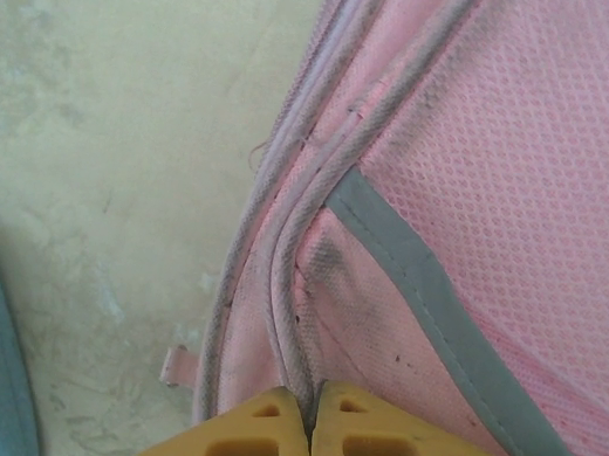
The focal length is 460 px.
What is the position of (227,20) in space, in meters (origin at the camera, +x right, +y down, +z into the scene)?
(-0.033, -0.090, 0.204)

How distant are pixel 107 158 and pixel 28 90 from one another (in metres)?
0.073

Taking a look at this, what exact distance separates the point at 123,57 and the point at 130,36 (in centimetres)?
1.1

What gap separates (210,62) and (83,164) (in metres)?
0.093

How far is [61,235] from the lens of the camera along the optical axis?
25.7 centimetres

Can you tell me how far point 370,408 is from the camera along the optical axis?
0.079 m

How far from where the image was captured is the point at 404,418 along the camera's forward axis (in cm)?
7.5

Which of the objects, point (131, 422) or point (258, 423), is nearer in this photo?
point (258, 423)

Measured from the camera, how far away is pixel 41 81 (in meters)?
0.258

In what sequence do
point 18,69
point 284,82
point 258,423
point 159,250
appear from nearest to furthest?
1. point 258,423
2. point 284,82
3. point 159,250
4. point 18,69

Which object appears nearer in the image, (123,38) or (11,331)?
(123,38)

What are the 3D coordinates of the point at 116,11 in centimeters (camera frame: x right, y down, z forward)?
(-9.3, -10.8, 23.2)

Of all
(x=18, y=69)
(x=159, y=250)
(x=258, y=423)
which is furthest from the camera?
(x=18, y=69)

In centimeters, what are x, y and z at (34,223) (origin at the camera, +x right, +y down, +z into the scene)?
(-15.6, -0.2, 26.7)

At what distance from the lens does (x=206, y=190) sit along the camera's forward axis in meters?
0.212

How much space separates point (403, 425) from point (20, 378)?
0.886ft

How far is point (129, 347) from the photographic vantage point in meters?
0.238

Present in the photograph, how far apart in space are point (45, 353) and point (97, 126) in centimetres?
13.7

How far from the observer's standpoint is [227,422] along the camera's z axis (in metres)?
0.074

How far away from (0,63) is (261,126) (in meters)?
0.184

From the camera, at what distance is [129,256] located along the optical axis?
235mm

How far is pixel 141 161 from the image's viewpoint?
229 millimetres

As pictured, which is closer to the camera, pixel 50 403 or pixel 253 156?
pixel 253 156
